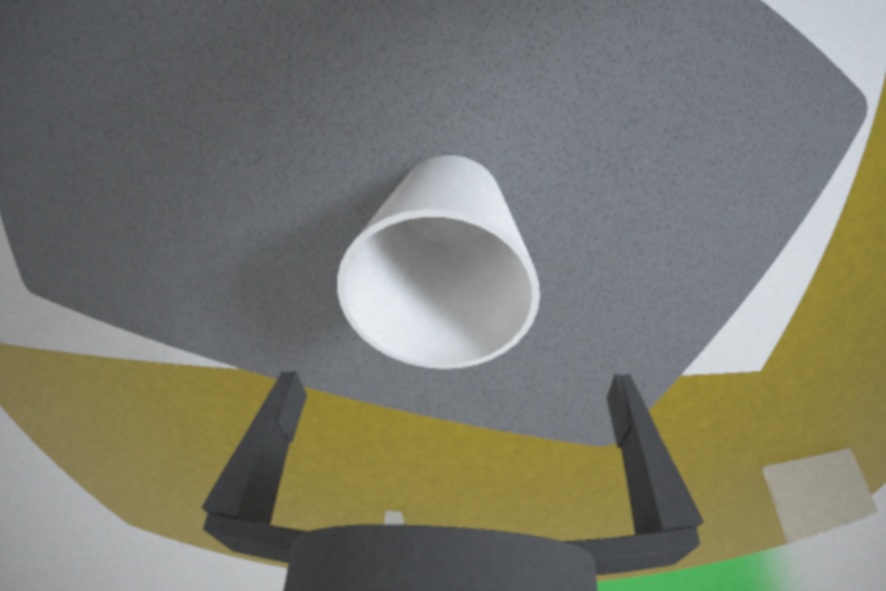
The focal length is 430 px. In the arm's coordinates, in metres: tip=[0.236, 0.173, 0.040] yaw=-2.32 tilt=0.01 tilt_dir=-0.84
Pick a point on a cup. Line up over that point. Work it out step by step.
Cup: at (440, 271)
Spot straight below the gripper: (465, 204)
Gap right in the picture ~ -0.014 m
Gap up in the picture ~ -0.031 m
Picture right, in the arm's axes = (cos(yaw), sin(yaw)) = (cos(-2.32), sin(-2.32)) = (-0.681, -0.732)
Picture up, in the arm's axes = (-sin(yaw), cos(yaw)) = (0.732, -0.681)
Move = gap right * picture right + gap up * picture up = -0.014 * (-0.681, -0.732) + (-0.031) * (0.732, -0.681) = (-0.013, 0.031) m
Target = tip + move = (0.236, 0.173) + (-0.013, 0.031) = (0.223, 0.204) m
Length of the move = sqrt((-0.013)**2 + 0.031**2) = 0.034 m
Lined up already (within 0.02 m)? 0.034 >= 0.02, so no
